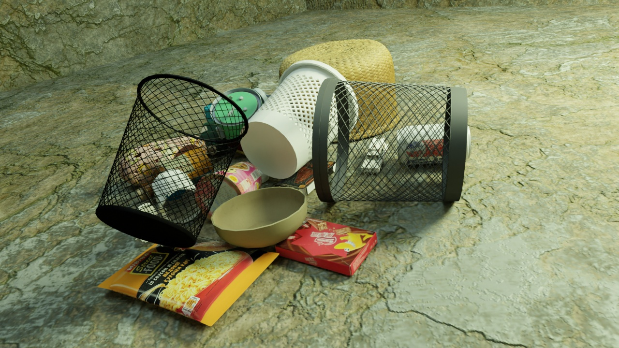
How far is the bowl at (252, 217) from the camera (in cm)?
70.2
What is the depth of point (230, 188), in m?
0.777
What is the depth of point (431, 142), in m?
0.842
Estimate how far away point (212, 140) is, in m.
1.062
